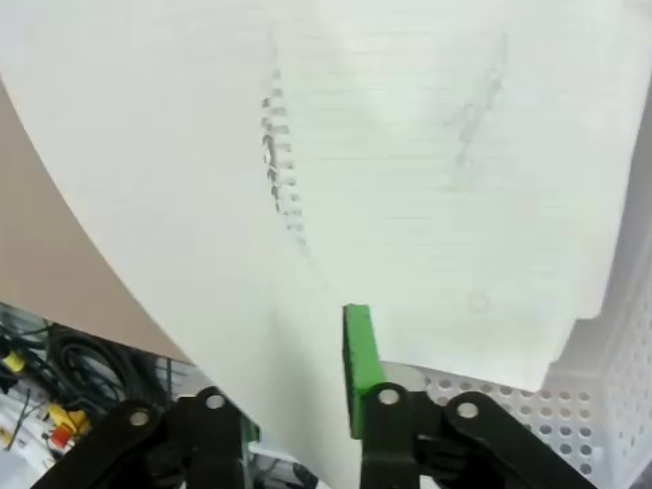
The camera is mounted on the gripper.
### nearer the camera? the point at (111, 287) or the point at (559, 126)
The point at (559, 126)

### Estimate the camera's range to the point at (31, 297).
38.3 cm

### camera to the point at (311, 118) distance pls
19.9 cm

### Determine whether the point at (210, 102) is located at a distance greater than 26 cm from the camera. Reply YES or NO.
NO

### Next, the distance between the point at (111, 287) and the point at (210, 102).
21.0 cm

